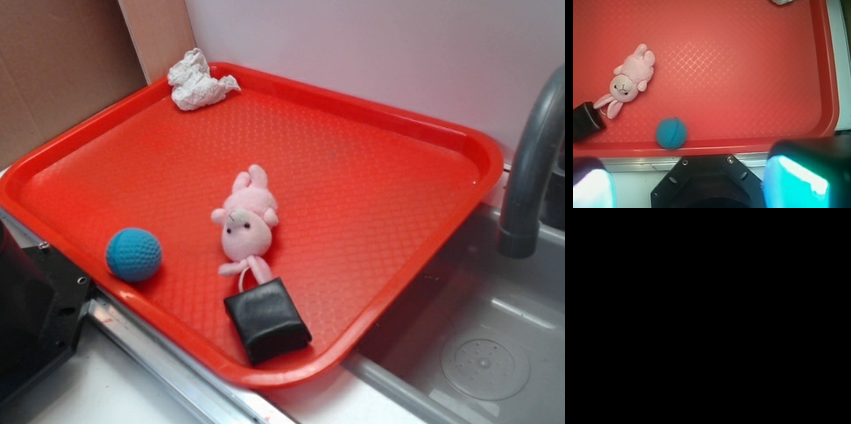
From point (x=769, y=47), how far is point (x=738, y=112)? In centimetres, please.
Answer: 10.8 centimetres
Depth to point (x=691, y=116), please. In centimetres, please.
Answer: 29.7 centimetres
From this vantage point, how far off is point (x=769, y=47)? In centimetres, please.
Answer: 31.5 centimetres
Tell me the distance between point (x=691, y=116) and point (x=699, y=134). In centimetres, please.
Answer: 2.8 centimetres
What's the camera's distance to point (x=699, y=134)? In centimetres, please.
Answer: 29.7 centimetres
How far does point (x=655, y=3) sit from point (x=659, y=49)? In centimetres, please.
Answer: 7.2 centimetres
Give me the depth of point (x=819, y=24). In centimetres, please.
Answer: 31.9 centimetres
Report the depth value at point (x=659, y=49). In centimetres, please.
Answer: 29.7 centimetres
